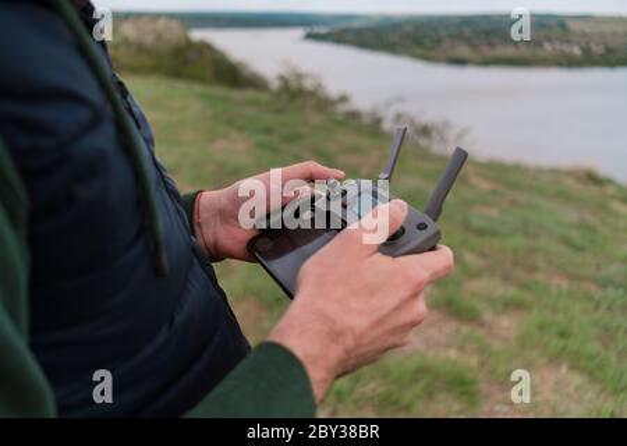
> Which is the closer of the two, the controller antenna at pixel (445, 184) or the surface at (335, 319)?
surface at (335, 319)
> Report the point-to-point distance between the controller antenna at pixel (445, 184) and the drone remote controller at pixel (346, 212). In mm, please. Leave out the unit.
108
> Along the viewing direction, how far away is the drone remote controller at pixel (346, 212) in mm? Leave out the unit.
908
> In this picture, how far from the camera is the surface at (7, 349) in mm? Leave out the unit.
664
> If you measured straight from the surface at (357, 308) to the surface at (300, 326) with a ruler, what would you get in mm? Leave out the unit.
50
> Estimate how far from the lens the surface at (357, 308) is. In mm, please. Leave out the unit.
812
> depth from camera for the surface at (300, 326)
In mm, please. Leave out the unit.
792
